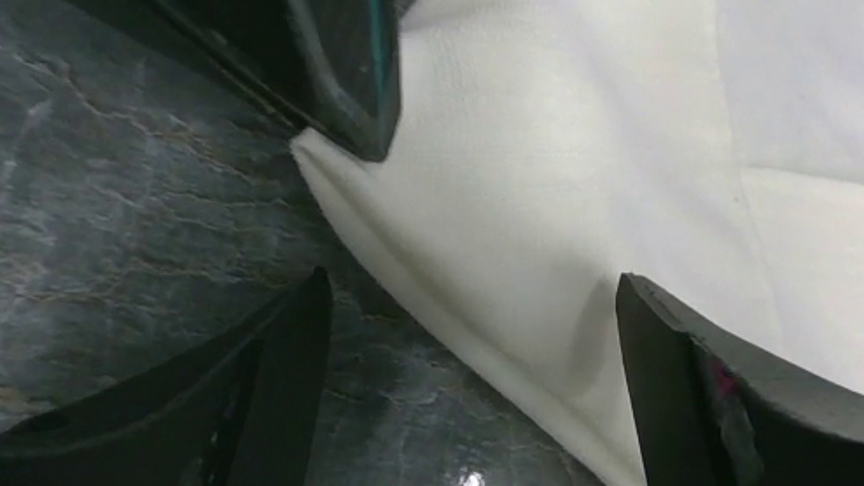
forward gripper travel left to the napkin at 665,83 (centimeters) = 8.7
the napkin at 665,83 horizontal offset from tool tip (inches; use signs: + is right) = 2.4
